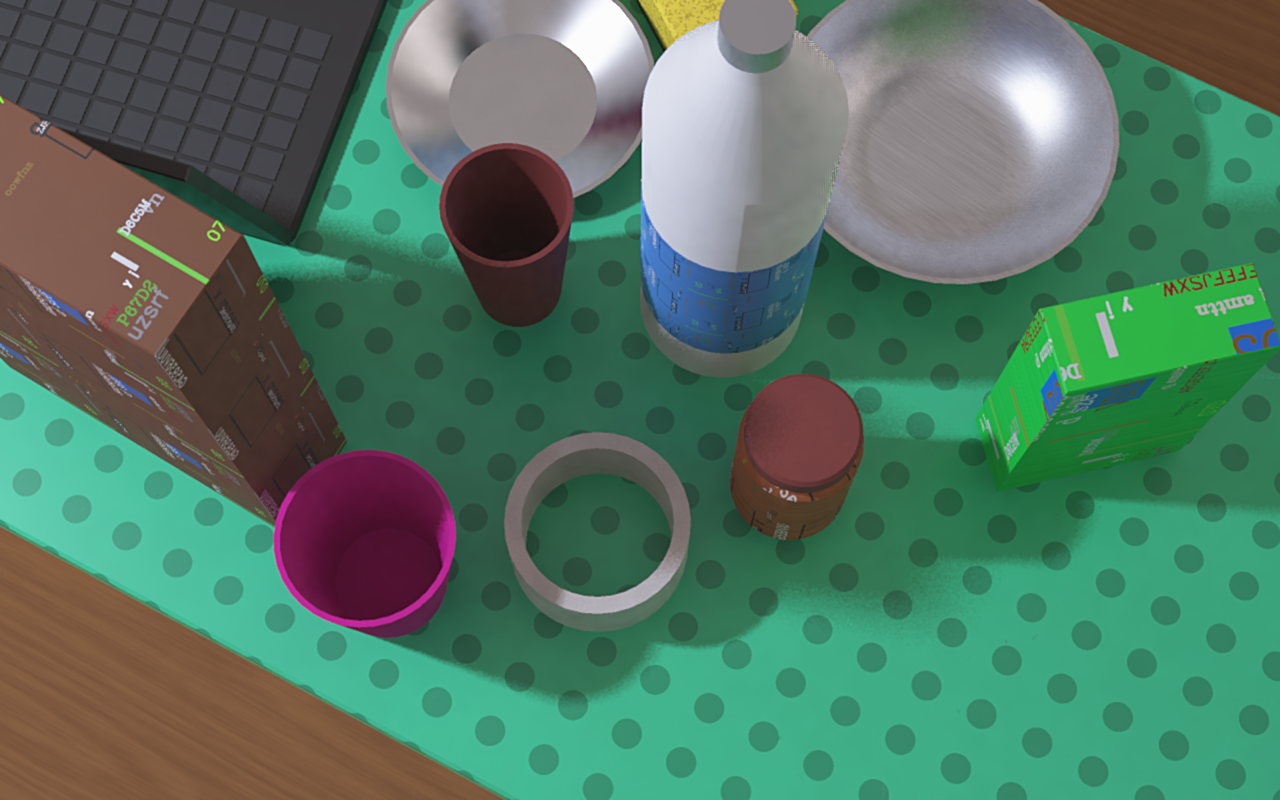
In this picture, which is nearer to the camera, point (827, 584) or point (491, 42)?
point (827, 584)

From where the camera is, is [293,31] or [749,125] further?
[293,31]

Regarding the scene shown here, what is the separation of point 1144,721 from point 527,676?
1.029 feet

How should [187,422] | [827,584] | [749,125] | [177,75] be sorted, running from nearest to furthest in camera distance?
[749,125], [187,422], [827,584], [177,75]

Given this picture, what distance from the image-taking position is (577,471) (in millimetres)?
1002

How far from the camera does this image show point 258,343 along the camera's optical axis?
820 mm

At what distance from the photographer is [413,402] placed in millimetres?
1024

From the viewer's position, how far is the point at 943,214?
41.47 inches

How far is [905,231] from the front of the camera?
104.9cm

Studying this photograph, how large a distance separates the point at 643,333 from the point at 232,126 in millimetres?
254

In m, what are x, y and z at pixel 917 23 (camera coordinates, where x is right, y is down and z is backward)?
(0.154, -0.209, -1.066)

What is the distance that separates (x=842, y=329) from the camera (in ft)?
3.40

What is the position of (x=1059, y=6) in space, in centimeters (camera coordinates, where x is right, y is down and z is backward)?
(46.5, -43.6, -213.1)

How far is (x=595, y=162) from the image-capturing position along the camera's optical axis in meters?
1.05

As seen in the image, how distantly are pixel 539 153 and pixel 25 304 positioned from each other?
0.872 feet

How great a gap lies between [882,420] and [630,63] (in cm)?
24.2

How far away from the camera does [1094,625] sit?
0.99 metres
